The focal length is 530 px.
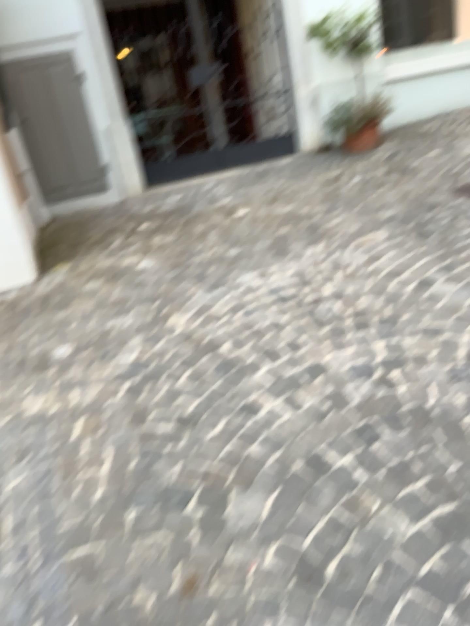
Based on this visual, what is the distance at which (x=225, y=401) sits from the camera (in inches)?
85.4

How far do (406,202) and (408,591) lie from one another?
3.04 m

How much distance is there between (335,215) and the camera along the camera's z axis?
12.9ft

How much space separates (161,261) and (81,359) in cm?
118

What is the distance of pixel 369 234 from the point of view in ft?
11.3

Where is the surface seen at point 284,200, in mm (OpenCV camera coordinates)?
(425, -897, 4480)

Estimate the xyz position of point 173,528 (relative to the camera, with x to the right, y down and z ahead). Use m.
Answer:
(-0.19, 0.69, 1.64)

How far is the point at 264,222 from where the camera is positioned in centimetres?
404

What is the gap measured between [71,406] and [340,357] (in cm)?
118

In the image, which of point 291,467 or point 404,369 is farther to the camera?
point 404,369

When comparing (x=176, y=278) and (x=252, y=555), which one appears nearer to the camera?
(x=252, y=555)

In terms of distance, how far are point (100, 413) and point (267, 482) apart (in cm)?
81

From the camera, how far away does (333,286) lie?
9.45ft

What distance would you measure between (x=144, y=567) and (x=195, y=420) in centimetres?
65

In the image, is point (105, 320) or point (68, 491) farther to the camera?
point (105, 320)

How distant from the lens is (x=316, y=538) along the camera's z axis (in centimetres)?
153

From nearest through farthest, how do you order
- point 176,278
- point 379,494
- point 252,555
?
point 252,555 < point 379,494 < point 176,278

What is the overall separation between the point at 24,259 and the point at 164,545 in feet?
8.65

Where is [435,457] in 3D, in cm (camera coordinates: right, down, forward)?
(65, 48, 169)

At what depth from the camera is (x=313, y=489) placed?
169 centimetres

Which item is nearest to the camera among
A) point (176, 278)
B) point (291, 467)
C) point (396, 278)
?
point (291, 467)

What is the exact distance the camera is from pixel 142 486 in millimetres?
1804

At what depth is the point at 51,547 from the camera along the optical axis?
163 cm
